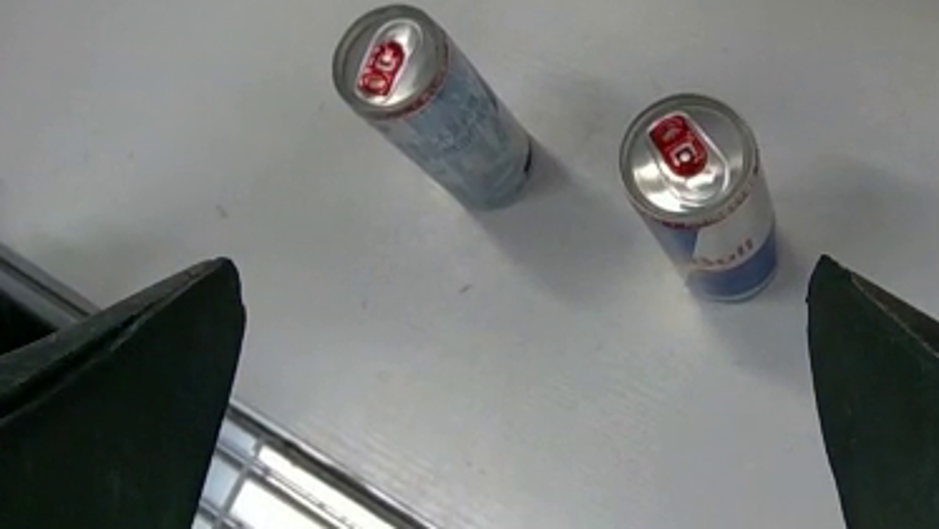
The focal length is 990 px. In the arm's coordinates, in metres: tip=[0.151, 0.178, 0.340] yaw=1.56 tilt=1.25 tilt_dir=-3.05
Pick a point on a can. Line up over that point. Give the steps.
Can: pixel (401, 71)
Where the gripper would land: (764, 458)
Gap right in the image ≈ -0.127 m
Gap up in the image ≈ 0.149 m
Image right, in the arm's axes = (cos(yaw), sin(yaw)) = (cos(1.56), sin(1.56)) = (0.011, 1.000)
Image up, in the arm's axes = (-sin(yaw), cos(yaw)) = (-1.000, 0.011)
Move = gap right × image right + gap up × image up = -0.127 × (0.011, 1.000) + 0.149 × (-1.000, 0.011) = (-0.150, -0.125) m
New position = tip + move = (0.151, 0.178) + (-0.150, -0.125) = (0.001, 0.053) m
Length of the move = √((-0.150)² + (-0.125)²) = 0.195 m
Lined up before the move (within 0.02 m)? 0.195 ≥ 0.02, so no
